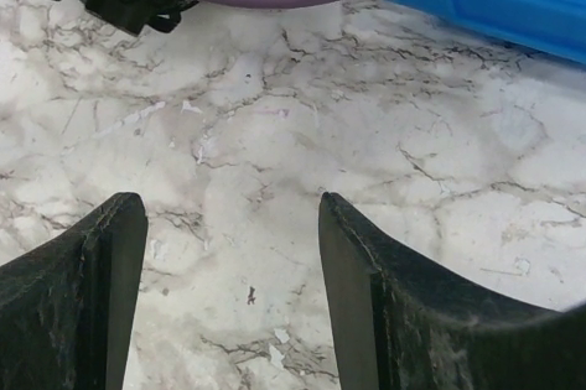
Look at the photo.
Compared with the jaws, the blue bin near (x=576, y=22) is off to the right.
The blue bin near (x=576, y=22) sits 22.2 cm from the camera.
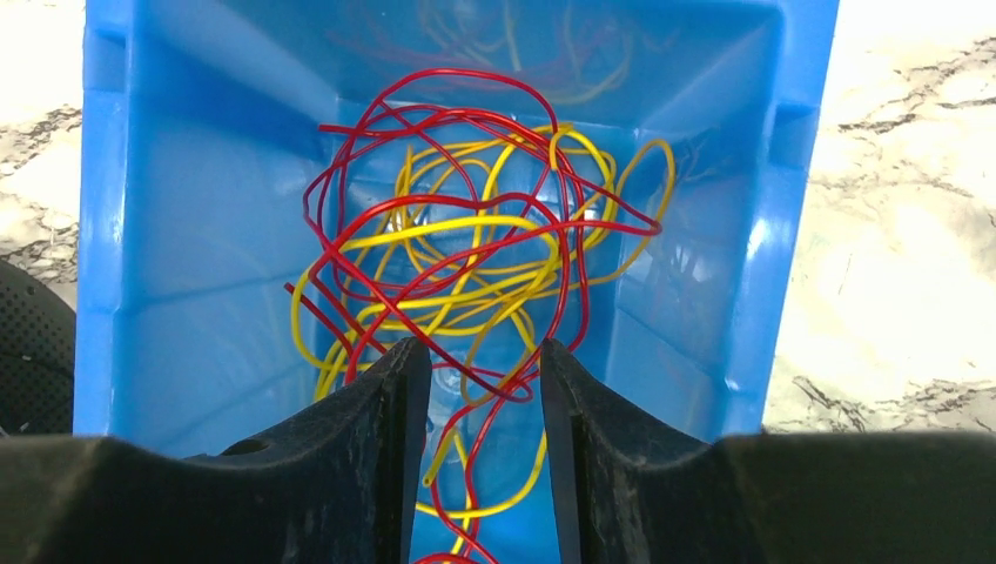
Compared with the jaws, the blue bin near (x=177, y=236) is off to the left.
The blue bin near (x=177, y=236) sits 12.4 cm from the camera.
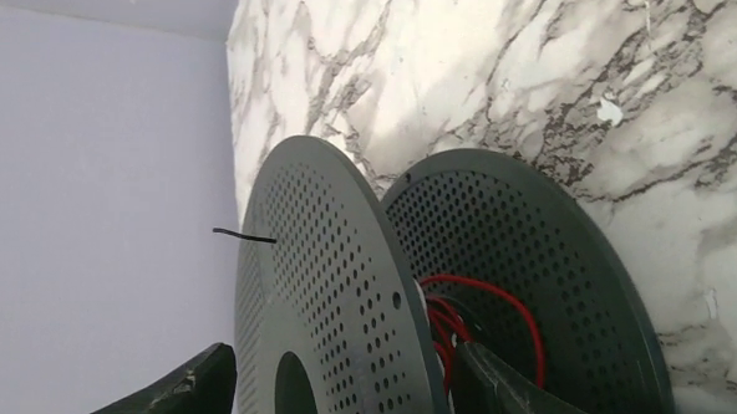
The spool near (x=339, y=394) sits 14.2 cm from the camera.
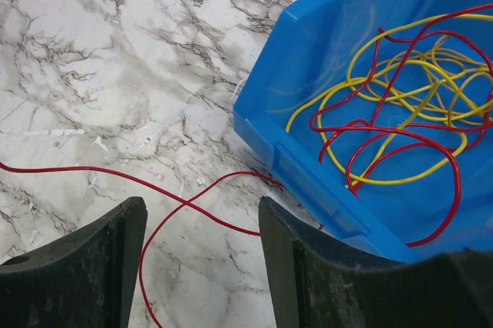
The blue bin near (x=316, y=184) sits 17.7 cm from the camera.
